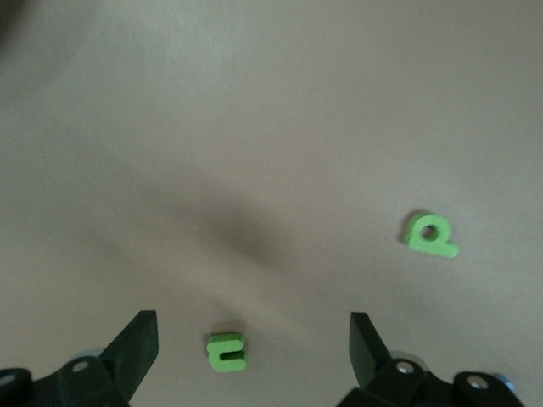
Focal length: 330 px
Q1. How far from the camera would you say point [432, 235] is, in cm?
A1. 20.6 cm

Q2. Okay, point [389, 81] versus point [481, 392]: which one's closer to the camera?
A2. Point [481, 392]

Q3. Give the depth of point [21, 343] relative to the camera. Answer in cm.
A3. 22.5 cm

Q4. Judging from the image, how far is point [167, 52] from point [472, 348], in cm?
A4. 27.4 cm

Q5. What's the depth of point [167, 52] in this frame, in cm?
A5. 18.9 cm

